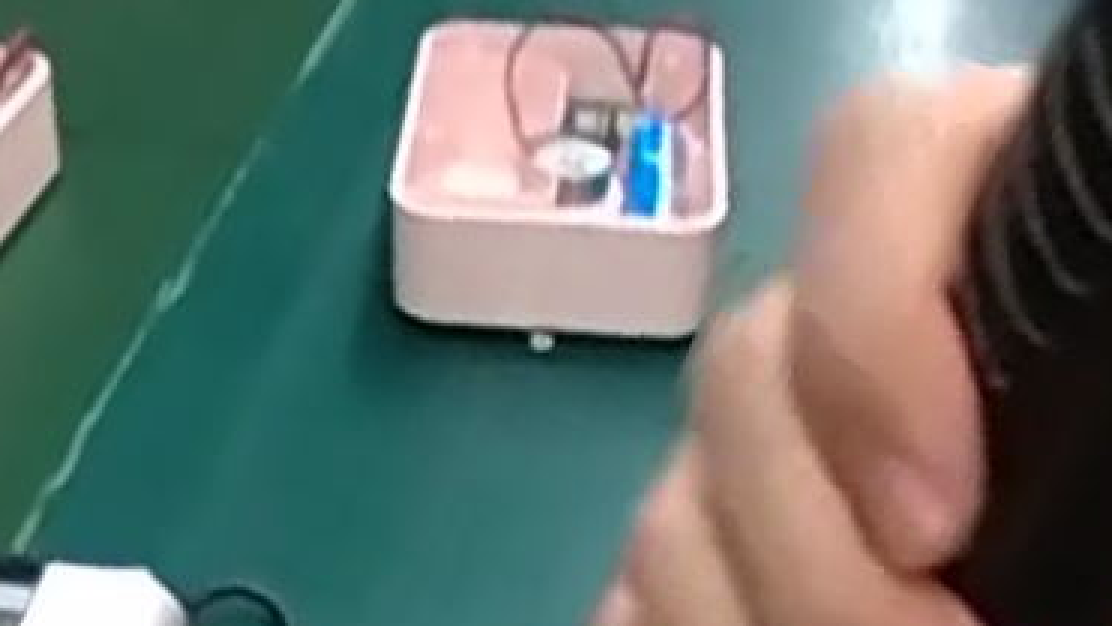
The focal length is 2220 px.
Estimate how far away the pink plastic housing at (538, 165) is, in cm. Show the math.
Edges: (387, 182), (730, 182)
Actual size: about 10.7 cm
Size in pixels = 730 - 387 = 343 px
Distance = focal length * actual size / size in pixels = 2220 * 10.7 / 343 = 69.3 cm
